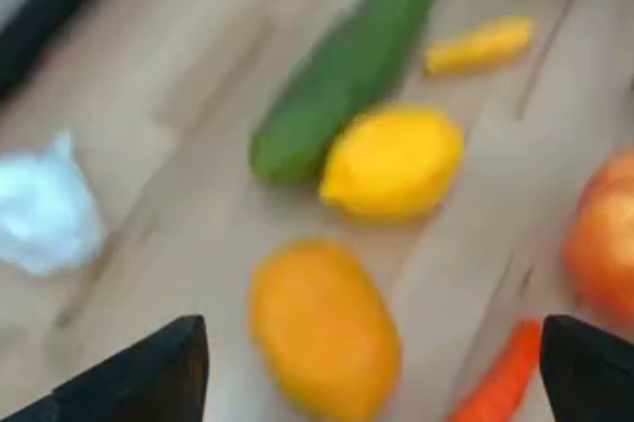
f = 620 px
In a horizontally mirrored copy of this shot, the long green cucumber sits on which side of the white garlic bulb, left or right? -> Left
With y pointing up, when moving the mouse from the long green cucumber to the yellow lemon, is the vertical offset positive or negative? -> Negative
To stack the yellow lemon on top of the white garlic bulb, which way across the picture must the yellow lemon be moved, right or left? -> Left
